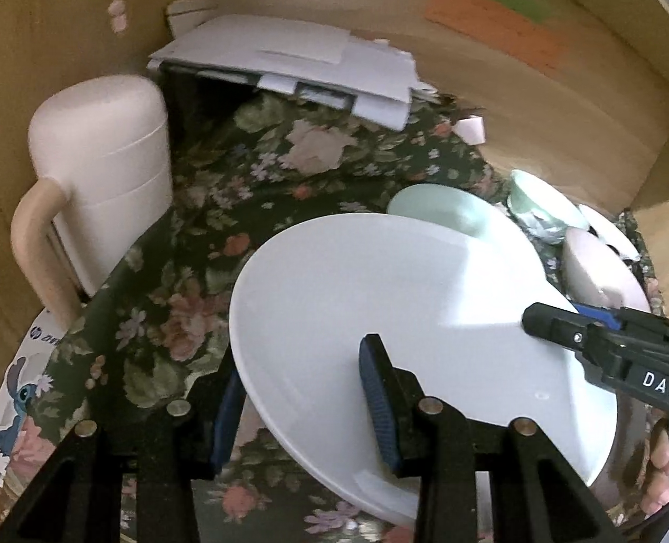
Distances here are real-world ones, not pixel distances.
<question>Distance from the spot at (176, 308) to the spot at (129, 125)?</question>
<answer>120 mm</answer>
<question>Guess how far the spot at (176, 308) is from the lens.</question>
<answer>193 mm</answer>
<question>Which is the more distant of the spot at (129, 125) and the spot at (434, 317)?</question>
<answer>The spot at (434, 317)</answer>
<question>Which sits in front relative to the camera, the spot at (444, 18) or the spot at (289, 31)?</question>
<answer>The spot at (289, 31)</answer>
